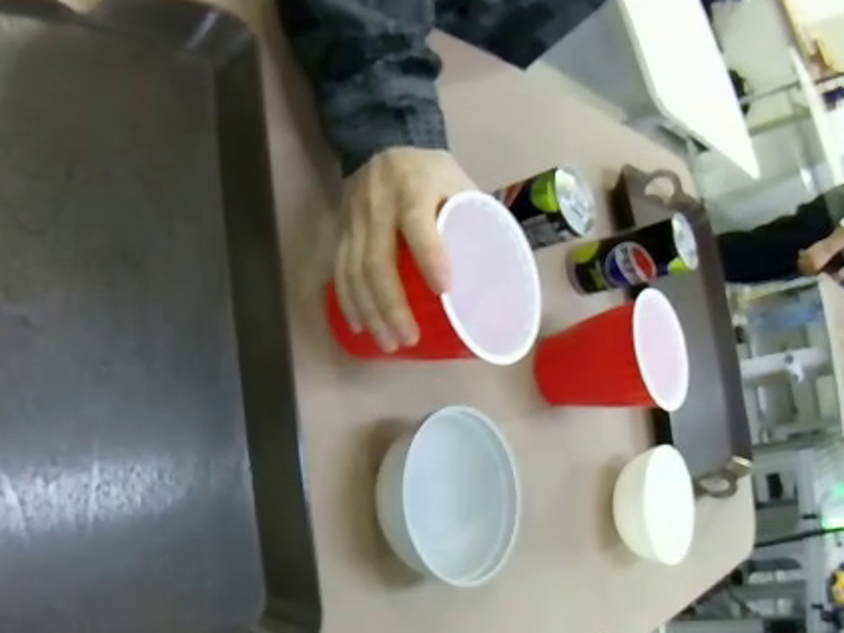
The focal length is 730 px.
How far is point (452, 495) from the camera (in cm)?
48.9
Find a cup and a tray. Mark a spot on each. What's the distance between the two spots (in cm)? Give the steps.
Cup: pixel (622, 357), depth ≈ 53.0 cm
Tray: pixel (17, 485), depth ≈ 30.2 cm
Offset across the image ≈ 36.0 cm
Depth offset = 53.0 - 30.2 = 22.8 cm
Total distance = sqrt(offset across the image^2 + depth offset^2) = sqrt(36.0^2 + 22.8^2) = 42.6 cm
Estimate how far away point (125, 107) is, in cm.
36.8
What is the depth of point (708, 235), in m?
0.954
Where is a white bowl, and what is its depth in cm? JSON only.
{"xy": [450, 501], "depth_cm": 48.8}
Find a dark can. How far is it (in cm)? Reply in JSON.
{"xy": [654, 251], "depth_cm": 61.7}
